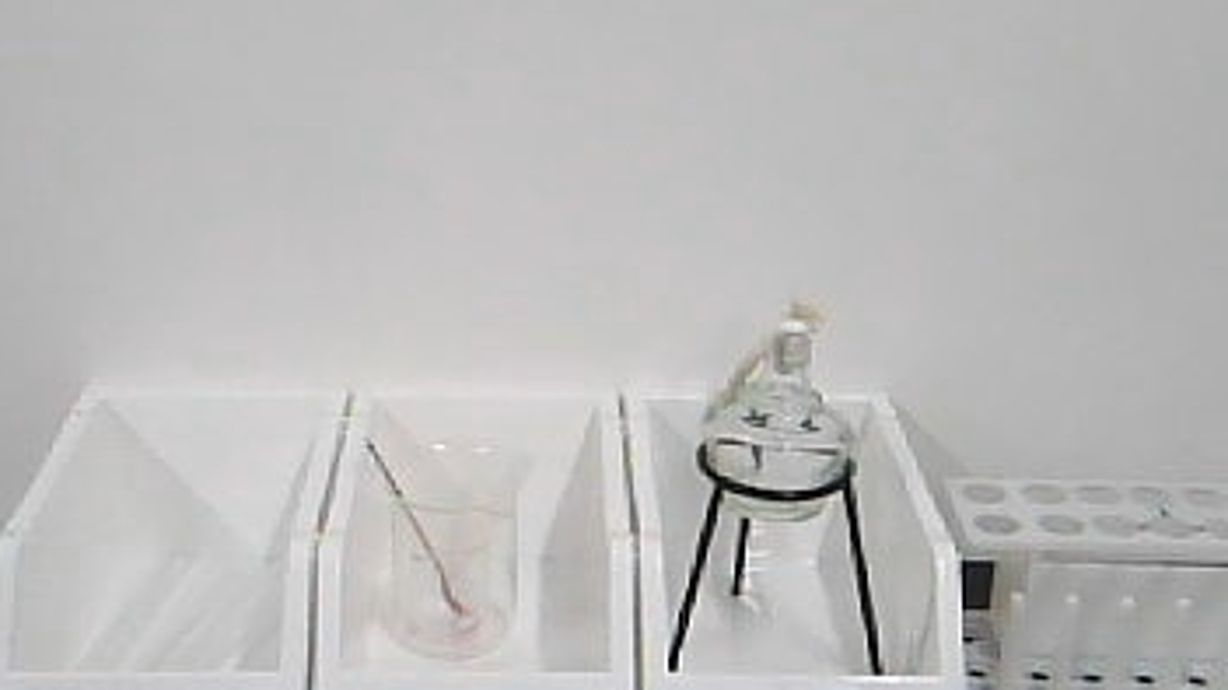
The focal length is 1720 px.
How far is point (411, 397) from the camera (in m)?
1.004
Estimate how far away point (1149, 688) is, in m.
0.919
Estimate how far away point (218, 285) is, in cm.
98.2
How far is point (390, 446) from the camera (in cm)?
100.2
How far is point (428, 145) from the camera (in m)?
0.948
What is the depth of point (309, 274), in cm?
98.2
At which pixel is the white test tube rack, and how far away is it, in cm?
(1138, 607), 92.5 cm
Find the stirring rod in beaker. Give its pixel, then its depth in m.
(439, 565), 0.988 m
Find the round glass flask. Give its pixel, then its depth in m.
(781, 446), 0.906 m
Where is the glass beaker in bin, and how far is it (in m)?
(453, 495), 1.015 m
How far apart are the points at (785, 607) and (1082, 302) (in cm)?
24.3
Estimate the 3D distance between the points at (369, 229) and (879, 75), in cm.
29.2
